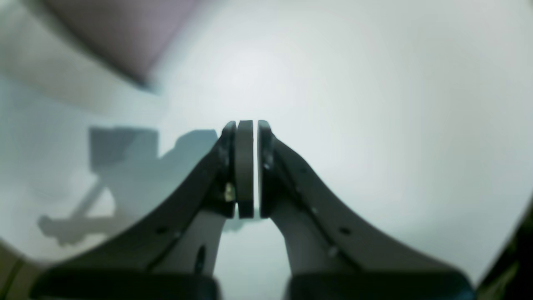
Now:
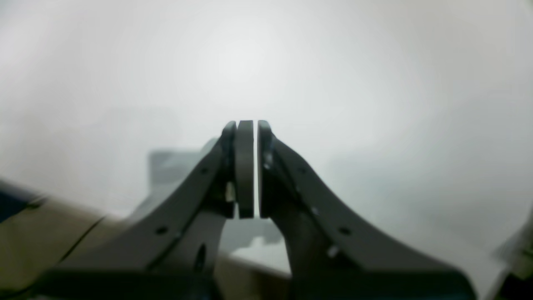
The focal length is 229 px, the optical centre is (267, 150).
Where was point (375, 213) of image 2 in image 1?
out of view
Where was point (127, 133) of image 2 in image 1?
[127, 208]
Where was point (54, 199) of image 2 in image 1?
[32, 258]
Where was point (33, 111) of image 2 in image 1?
[38, 172]
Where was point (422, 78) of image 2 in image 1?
[386, 205]
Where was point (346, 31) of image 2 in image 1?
[338, 159]
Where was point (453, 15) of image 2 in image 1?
[417, 162]
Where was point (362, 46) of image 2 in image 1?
[347, 173]
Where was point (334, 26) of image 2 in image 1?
[330, 154]
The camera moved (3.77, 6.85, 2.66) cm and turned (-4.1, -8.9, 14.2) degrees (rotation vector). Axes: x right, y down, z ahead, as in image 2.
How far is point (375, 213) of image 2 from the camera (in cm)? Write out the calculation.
Match in image 1: out of view, so can't triangulate
Depth by eye: about 22.0 cm
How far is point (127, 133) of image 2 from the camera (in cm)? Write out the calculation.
Match in image 1: (127, 208)
Lens distortion: small
Corrected for the turn = (127, 208) rotated by (4.1, 8.9, -14.2) degrees = (188, 213)
Parallax in y = 213 - 133 = 80 px
Pixels from centre = 213 - 150 = 63 px
Depth = (focal length * move down - pixels from centre * move ahead) / parallax = (229 * 6.85 - 63 * 2.66) / 80 = (1568.65 - 167.58) / 80 = 1401.07 / 80 = 17.5 cm
